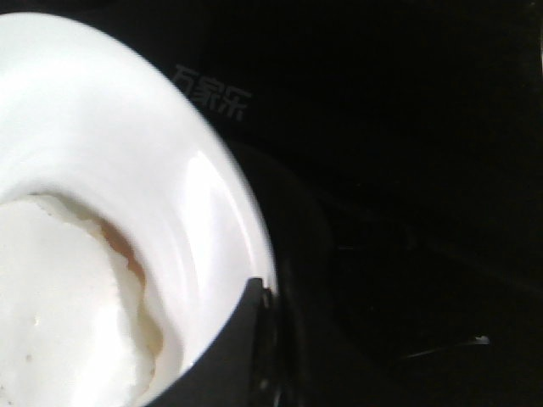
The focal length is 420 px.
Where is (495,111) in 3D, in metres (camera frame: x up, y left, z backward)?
(0.035, -0.096, -0.178)

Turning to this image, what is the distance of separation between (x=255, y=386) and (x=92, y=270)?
98 millimetres

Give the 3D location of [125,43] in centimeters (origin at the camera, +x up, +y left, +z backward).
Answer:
(7.9, 7.5, -22.1)

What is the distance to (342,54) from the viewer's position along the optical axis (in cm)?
19.0

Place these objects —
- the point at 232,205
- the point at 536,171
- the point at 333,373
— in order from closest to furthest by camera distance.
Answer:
the point at 333,373 → the point at 232,205 → the point at 536,171

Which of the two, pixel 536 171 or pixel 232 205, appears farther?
pixel 536 171

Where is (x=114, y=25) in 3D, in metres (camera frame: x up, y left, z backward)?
(0.089, 0.082, -0.224)

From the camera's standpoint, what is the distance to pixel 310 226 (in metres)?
0.188

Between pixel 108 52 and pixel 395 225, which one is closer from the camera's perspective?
pixel 108 52

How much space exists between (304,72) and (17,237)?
0.135m

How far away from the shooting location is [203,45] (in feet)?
0.677

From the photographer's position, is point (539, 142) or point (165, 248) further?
point (539, 142)

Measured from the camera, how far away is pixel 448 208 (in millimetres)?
179

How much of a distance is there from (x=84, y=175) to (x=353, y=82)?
0.390 feet

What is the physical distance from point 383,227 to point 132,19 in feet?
0.542

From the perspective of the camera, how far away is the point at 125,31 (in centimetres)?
22.1

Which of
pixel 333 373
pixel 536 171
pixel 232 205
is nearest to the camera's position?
pixel 333 373

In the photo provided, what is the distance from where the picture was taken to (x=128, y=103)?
140mm

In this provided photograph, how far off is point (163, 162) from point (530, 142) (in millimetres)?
148

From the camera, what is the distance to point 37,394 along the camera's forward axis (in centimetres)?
14.5

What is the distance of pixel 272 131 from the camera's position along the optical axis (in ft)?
0.638

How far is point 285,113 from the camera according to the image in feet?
0.635

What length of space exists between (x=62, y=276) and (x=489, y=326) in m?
0.164
